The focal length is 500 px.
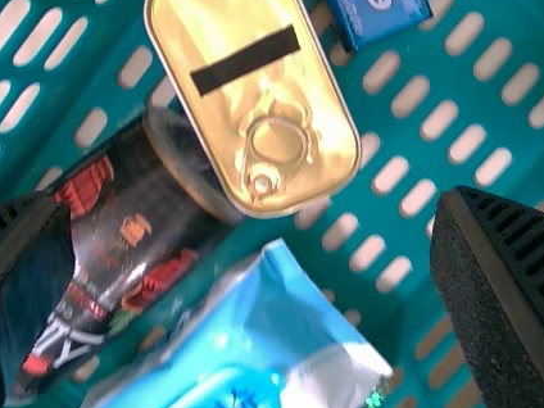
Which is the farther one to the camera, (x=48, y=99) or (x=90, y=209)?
(x=48, y=99)

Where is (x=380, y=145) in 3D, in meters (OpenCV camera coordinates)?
(0.052, -0.028, 0.237)

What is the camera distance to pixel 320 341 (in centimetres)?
22.7

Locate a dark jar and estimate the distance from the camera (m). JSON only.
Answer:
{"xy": [126, 226], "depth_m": 0.185}

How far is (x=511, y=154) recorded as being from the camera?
236 mm

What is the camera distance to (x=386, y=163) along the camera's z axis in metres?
0.240

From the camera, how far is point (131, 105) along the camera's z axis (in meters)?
0.239

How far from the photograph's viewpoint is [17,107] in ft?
0.667

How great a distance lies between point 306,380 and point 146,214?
98 millimetres

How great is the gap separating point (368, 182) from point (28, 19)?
16.0 centimetres

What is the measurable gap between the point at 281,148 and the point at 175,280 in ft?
0.220

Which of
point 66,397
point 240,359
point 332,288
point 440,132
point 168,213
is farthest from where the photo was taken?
point 66,397

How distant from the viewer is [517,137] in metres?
0.234

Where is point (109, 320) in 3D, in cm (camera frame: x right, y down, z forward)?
(-6.2, 4.4, 19.9)

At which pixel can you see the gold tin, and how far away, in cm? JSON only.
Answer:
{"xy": [223, 14], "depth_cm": 17.8}

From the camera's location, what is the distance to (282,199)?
19.6cm

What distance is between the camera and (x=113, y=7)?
20.4 cm

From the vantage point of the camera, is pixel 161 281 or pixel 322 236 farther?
pixel 322 236

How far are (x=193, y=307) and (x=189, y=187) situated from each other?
85mm
